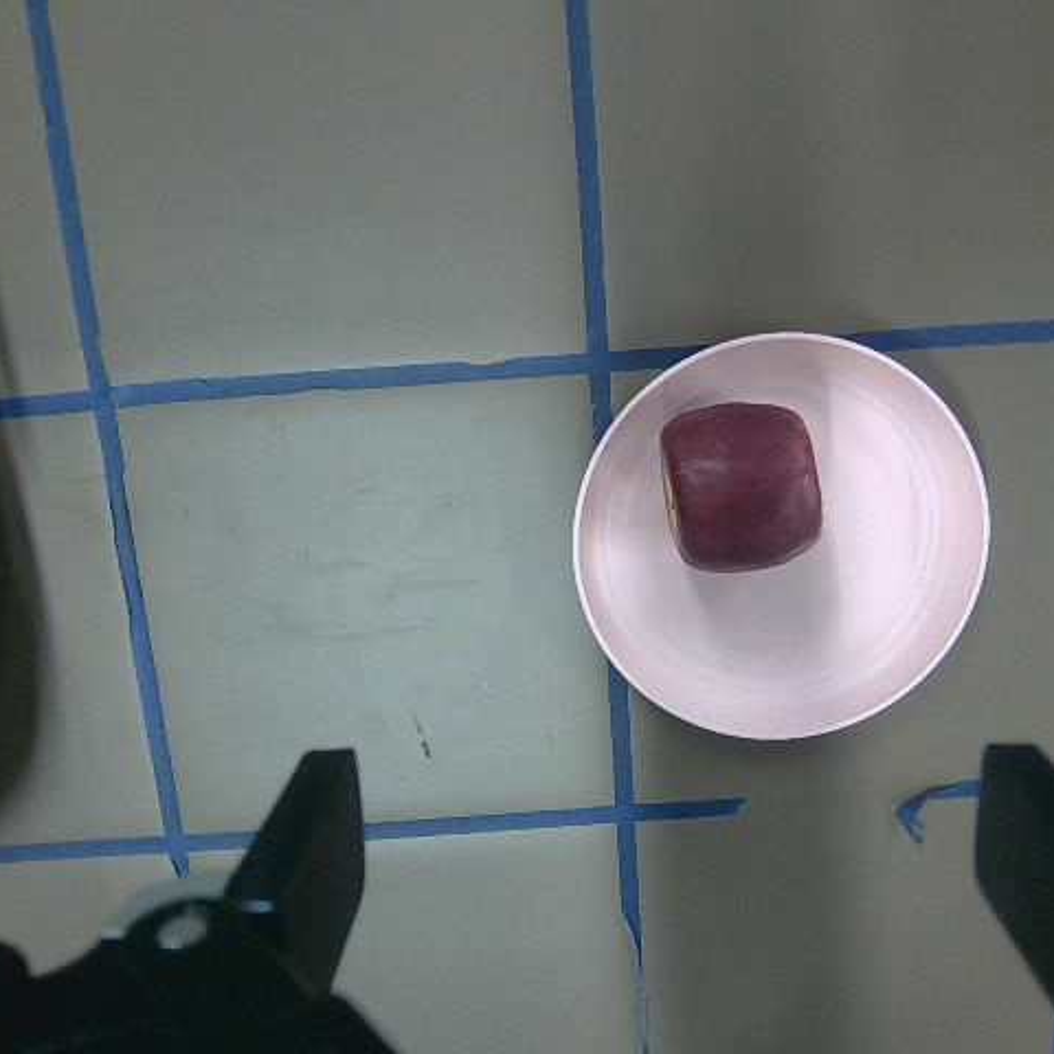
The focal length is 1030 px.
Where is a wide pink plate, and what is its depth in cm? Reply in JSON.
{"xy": [903, 591], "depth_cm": 50.8}
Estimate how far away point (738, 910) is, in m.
0.557
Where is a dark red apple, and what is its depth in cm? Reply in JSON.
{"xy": [745, 484], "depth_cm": 42.3}
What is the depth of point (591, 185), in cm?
47.3
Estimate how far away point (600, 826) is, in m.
0.545
